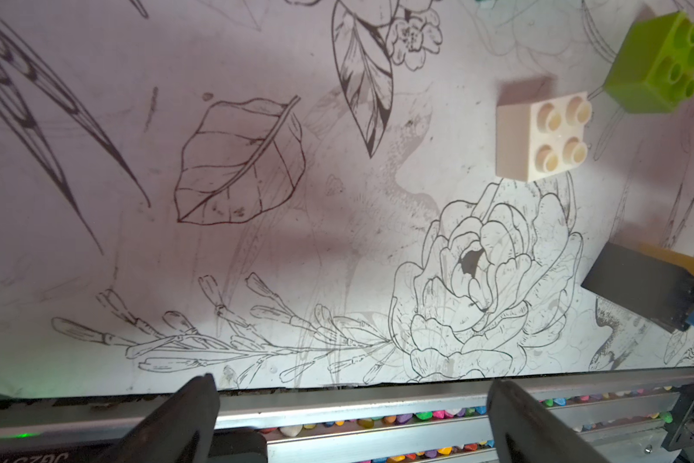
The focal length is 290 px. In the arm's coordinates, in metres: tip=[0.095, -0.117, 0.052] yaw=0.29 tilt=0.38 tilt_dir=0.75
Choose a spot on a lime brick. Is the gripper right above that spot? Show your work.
Lime brick: at (664, 53)
Where the gripper would land: (321, 313)
Error right in the image ~ 0.162 m
Error up in the image ~ 0.108 m
Image right, in the arm's axes = (cos(yaw), sin(yaw)) = (cos(0.29), sin(0.29)) = (0.958, 0.286)
Image up, in the arm's axes = (-sin(yaw), cos(yaw)) = (-0.286, 0.958)
Move = error right * image right + error up * image up = 0.162 * (0.958, 0.286) + 0.108 * (-0.286, 0.958) = (0.124, 0.150) m
Goal = tip + move = (0.095, -0.117) + (0.124, 0.150) = (0.219, 0.033) m
Distance to move = sqrt(0.124**2 + 0.150**2) = 0.195 m
Lined up (within 0.02 m)? 0.195 >= 0.02, so no
